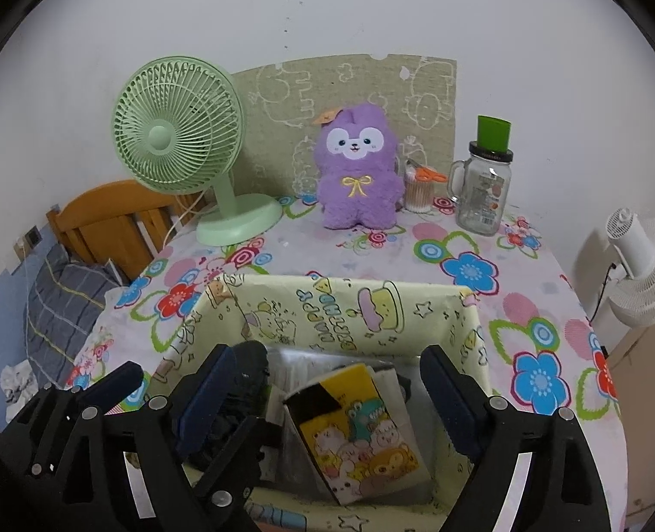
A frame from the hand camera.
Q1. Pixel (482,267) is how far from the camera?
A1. roughly 13 in

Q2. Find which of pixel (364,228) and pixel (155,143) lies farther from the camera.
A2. pixel (364,228)

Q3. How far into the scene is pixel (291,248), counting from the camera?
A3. roughly 16 in

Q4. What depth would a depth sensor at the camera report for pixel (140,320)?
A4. roughly 12 in

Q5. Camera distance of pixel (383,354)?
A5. roughly 8 in

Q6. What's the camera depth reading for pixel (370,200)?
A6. roughly 15 in

